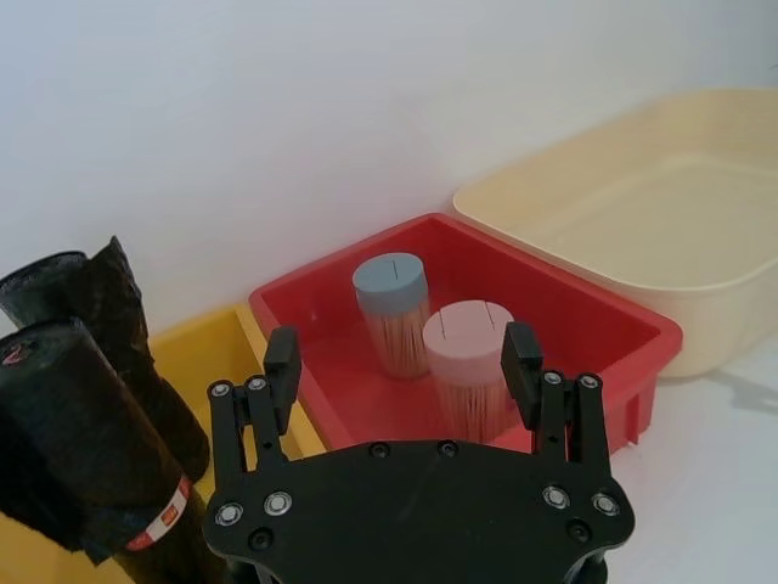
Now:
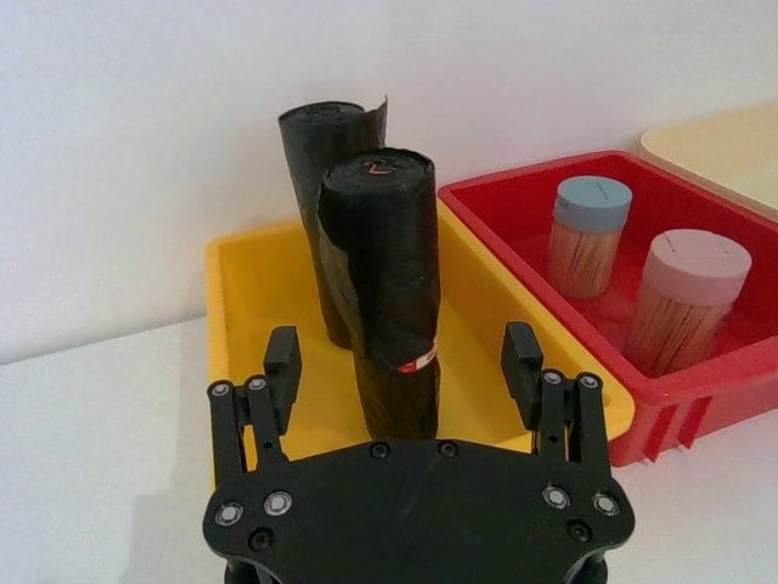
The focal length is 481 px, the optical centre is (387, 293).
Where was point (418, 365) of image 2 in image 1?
[155, 536]
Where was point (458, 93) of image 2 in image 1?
[245, 197]
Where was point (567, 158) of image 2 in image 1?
[386, 231]
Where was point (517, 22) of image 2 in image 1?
[284, 120]
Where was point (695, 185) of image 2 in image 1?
[497, 239]
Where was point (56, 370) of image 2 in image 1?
out of view
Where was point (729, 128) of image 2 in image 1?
[546, 166]
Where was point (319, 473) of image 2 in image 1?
on the gripper
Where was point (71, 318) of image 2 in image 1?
out of view
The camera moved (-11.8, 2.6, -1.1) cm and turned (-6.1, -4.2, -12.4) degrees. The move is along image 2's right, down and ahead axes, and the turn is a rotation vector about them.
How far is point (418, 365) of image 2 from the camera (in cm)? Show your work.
In image 1: (155, 536)
Lens distortion: small
Without the rotation = (155, 536) rotated by (6.1, 4.2, 12.4) degrees = (168, 421)
Shift in x = 168 - 418 = -250 px
Pixels from centre = 168 - 387 = -219 px
Depth = (focal length × move right - pixels from centre × move ahead) / shift = (481 × (-11.8) - (-219) × (-1.1)) / (-250) = (-5675.8 - 240.9) / (-250) = -5916.7 / (-250) = 23.7 cm
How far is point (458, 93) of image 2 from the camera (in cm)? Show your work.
In image 1: (245, 197)
Lens distortion: small
Without the rotation = (245, 197) rotated by (6.1, 4.2, 12.4) degrees = (308, 120)
Shift in x = 308 - 458 = -150 px
Pixels from centre = 308 - 387 = -79 px
Depth = (focal length × move right - pixels from centre × move ahead) / shift = (481 × (-11.8) - (-79) × (-1.1)) / (-150) = (-5675.8 - 86.9) / (-150) = -5762.7 / (-150) = 38.4 cm
